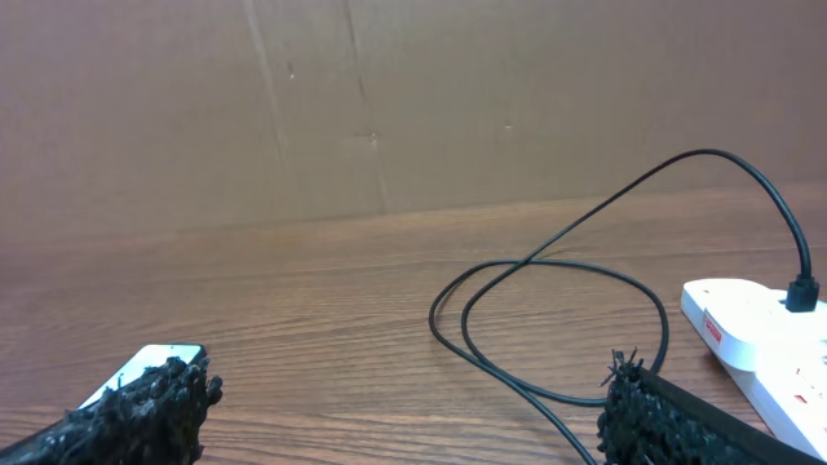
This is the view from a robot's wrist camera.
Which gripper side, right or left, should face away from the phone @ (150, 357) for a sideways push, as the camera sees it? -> Right.
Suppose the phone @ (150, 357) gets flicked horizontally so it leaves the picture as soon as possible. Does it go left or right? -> Left.
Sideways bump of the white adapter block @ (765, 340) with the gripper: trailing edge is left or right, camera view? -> Left.
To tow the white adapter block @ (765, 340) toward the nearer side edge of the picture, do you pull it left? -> No.
